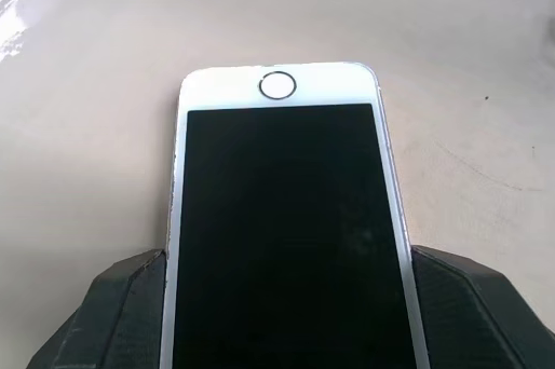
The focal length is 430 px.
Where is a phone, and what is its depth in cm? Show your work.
Pixel: (264, 364)
Edges: (166, 282), (414, 282)
Size in pixels = 414 - 166 = 248 px
Physical size ≈ 5.5 cm
Distance from the camera = focal length · physical size / size in pixels = 430 · 5.5 / 248 = 9.5 cm
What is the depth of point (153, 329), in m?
0.085
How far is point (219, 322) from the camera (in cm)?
9.1
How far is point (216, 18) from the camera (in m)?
0.142
